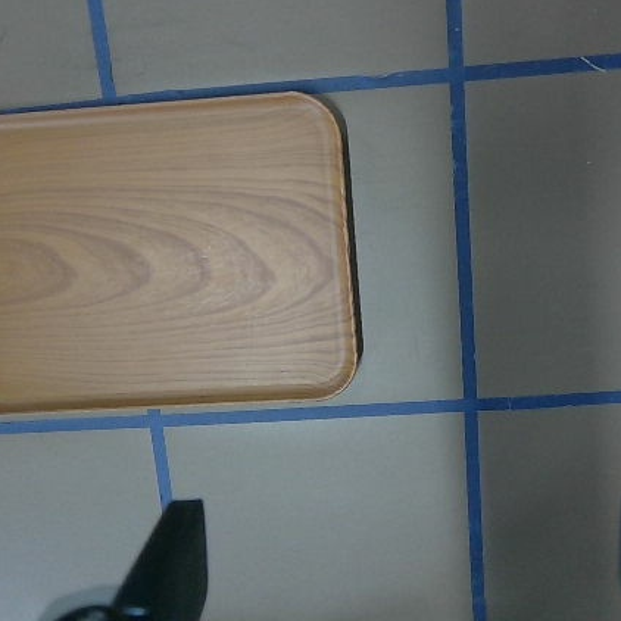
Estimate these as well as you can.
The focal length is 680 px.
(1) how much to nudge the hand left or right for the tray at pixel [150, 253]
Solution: 0.167 m to the left to line up with the tray.
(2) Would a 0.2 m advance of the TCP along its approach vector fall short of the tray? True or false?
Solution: true
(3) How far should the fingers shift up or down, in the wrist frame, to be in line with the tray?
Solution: You need 0.030 m up.
